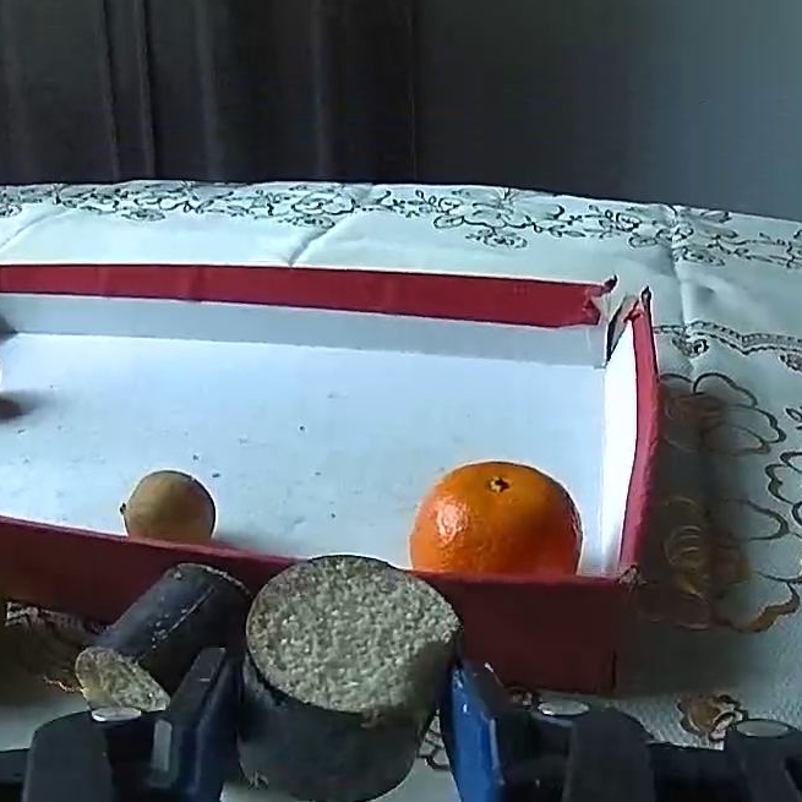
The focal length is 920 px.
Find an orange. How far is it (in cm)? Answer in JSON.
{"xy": [497, 519], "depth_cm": 21.9}
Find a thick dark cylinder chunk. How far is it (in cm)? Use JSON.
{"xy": [342, 700], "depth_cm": 12.3}
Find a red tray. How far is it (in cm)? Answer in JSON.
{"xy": [152, 547], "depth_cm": 21.5}
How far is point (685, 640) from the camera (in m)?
0.224
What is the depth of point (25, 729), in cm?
20.7
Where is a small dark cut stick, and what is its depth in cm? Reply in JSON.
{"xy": [164, 633], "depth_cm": 19.1}
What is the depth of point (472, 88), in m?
1.254
